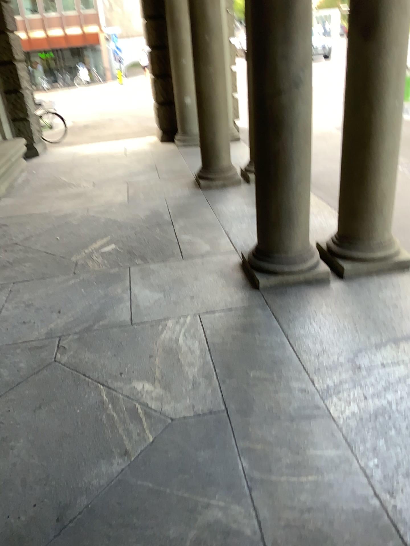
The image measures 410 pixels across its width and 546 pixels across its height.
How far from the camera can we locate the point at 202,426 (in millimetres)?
2250

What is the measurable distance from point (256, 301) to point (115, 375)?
114 cm

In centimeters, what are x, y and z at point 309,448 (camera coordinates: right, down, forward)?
(48, 83, 208)

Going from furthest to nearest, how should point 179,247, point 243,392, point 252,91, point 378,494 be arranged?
point 179,247, point 252,91, point 243,392, point 378,494

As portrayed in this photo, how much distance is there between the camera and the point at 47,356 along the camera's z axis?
2873 millimetres

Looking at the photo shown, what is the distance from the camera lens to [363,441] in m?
2.08

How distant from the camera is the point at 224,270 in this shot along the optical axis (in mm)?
3686

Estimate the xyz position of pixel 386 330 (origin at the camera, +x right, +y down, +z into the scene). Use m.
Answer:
(1.13, 0.39, 2.80)

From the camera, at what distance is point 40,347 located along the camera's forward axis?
9.73 feet

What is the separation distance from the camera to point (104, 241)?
4.44m

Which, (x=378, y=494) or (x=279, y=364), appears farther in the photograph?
(x=279, y=364)

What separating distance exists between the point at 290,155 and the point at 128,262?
1661mm

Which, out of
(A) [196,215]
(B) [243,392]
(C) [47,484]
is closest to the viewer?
(C) [47,484]

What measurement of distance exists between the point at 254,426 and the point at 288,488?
1.20 feet

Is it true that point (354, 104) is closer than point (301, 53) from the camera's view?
No

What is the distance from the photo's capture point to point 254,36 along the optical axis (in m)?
2.90

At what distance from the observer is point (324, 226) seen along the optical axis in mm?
3775

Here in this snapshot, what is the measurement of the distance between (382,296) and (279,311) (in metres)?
0.73

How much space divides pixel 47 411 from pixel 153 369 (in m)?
0.62

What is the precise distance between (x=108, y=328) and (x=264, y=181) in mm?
1526

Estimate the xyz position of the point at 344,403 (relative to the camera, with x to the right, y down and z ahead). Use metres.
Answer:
(0.71, 0.69, 2.30)

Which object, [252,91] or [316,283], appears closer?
[252,91]

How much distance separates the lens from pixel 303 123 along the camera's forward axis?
3207mm
